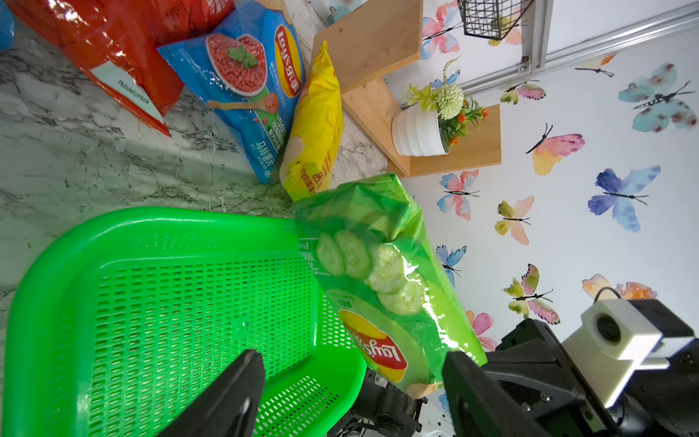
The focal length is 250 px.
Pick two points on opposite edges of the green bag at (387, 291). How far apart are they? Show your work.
Real size ≈ 16.0 cm
Opposite edges: (341, 185), (431, 390)
Size in the image = √((431 − 341)² + (390 − 185)²) = 224 px
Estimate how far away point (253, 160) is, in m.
0.321
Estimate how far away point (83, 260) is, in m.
0.162
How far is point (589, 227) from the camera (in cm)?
59.2
